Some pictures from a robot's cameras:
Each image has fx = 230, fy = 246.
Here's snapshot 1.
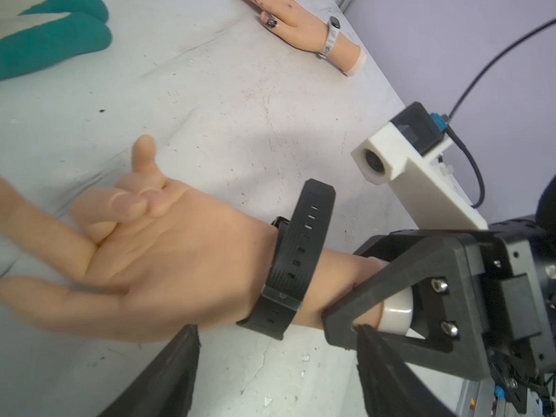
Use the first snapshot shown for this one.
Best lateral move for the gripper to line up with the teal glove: left.
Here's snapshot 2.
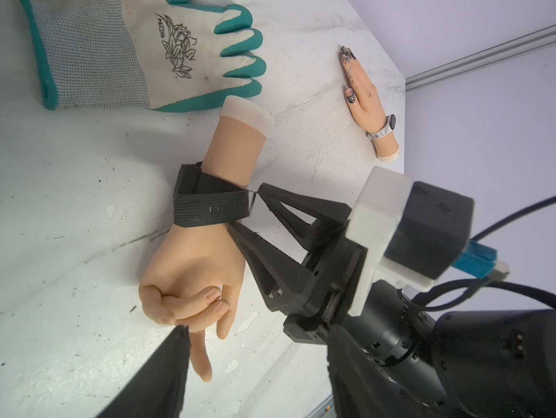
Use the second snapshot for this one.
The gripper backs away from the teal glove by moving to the right.
